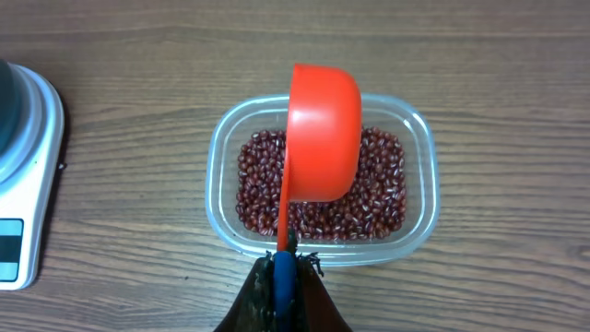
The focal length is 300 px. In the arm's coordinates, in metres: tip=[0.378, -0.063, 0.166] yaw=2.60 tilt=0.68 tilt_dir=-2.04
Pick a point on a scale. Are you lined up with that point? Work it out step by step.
Scale: pixel (31, 107)
Spot straight below the gripper: (305, 253)
Gap right in the image ≈ -0.256 m
Gap up in the image ≈ 0.132 m
Image right, in the arm's axes = (cos(yaw), sin(yaw)) = (cos(2.60), sin(2.60)) = (-0.857, 0.516)
Image up, in the arm's axes = (-sin(yaw), cos(yaw)) = (-0.516, -0.857)
Move = gap right × image right + gap up × image up = -0.256 × (-0.857, 0.516) + 0.132 × (-0.516, -0.857) = (0.151, -0.245) m
Target = tip + move = (0.378, -0.063) + (0.151, -0.245) = (0.529, -0.308) m
Length of the move = √(0.151² + (-0.245)²) = 0.288 m
Lined up (within 0.02 m)? 0.288 ≥ 0.02, so no
